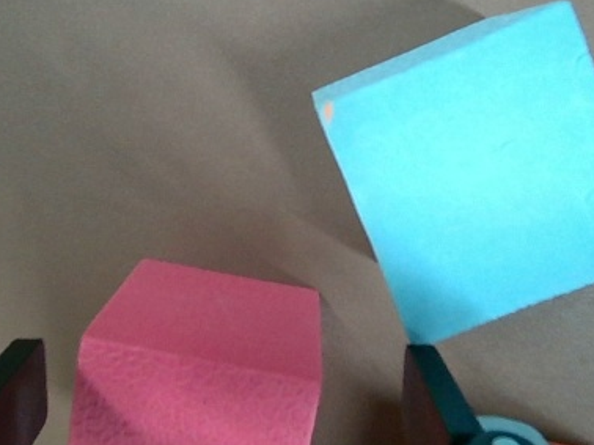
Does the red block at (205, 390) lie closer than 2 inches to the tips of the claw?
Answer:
yes
